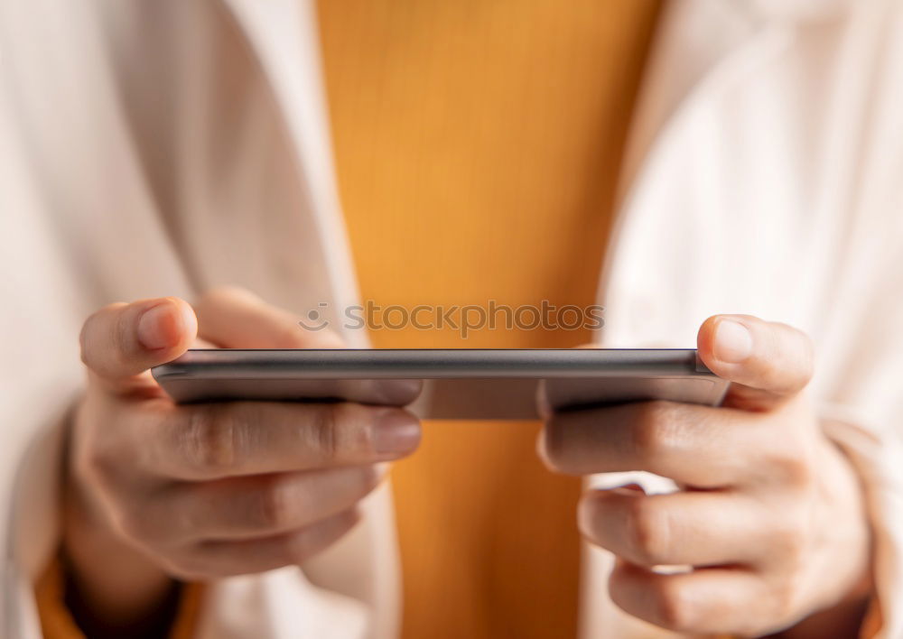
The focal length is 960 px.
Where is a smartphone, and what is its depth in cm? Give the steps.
Position in the image: (451, 380)
Edge pixels: (153, 371), (726, 384)
Apparent size = sqrt((726 - 153)^2 + (384 - 371)^2) = 573 px
Actual size ≈ 15.0 cm
Distance = focal length * actual size / apparent size = 960 * 15.0 / 573 = 25.1 cm
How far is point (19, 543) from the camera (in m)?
0.367
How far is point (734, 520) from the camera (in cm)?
32.4
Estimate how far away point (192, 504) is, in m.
0.324
